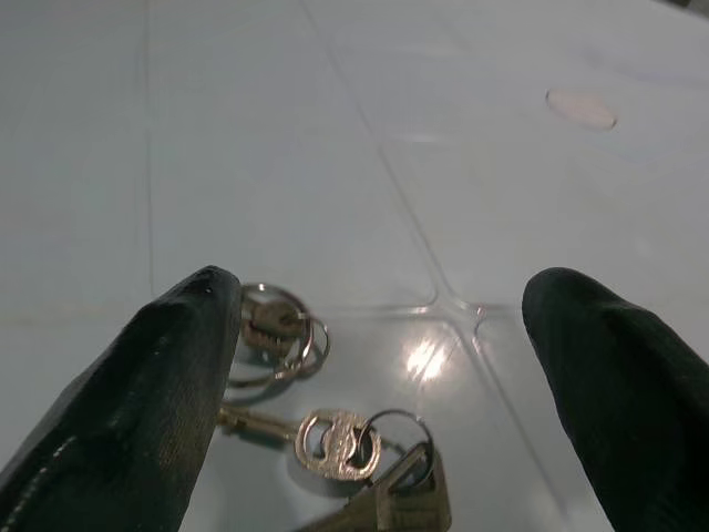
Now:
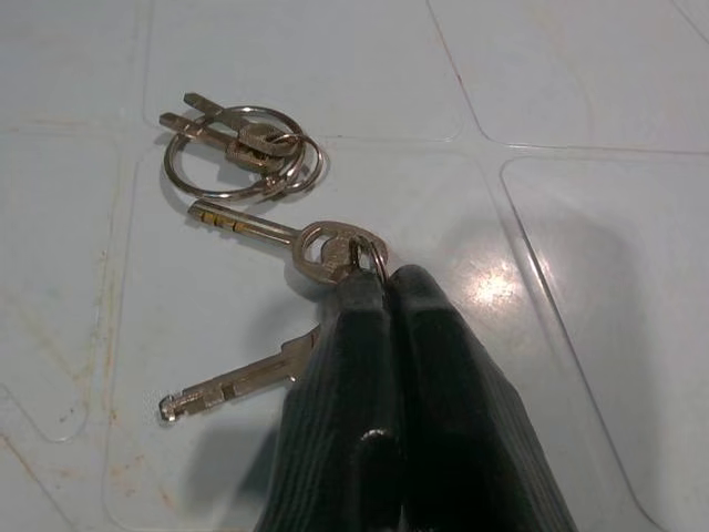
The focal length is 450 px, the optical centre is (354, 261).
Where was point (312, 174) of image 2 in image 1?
[324, 353]
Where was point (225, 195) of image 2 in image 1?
[244, 379]
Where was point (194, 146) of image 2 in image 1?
hidden
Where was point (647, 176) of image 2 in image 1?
hidden
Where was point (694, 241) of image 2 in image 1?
hidden
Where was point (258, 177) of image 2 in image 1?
[270, 356]
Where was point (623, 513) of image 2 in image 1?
out of view
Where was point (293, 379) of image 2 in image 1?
out of view
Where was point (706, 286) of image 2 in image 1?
hidden
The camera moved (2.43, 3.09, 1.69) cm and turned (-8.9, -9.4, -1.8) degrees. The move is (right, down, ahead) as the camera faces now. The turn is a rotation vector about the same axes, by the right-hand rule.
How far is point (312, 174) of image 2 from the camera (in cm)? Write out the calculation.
Same point in image 1: (324, 353)
Lens distortion: small
Without the rotation = (324, 353) rotated by (8.9, 9.4, 1.8) degrees = (396, 282)
Shift in y = 282 - 174 = 108 px
Pixels from centre = 282 - 261 = 21 px
Depth = (focal length * move down - pixels from centre * move ahead) / shift = (450 * 3.09 - 21 * 1.69) / 108 = (1390.5 - 35.49) / 108 = 1355.01 / 108 = 12.5 cm
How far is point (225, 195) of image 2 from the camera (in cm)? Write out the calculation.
Same point in image 1: (244, 379)
Lens distortion: small
Without the rotation = (244, 379) rotated by (8.9, 9.4, 1.8) degrees = (320, 302)
Shift in y = 302 - 195 = 107 px
Pixels from centre = 302 - 261 = 41 px
Depth = (focal length * move down - pixels from centre * move ahead) / shift = (450 * 3.09 - 41 * 1.69) / 107 = (1390.5 - 69.29) / 107 = 1321.21 / 107 = 12.3 cm
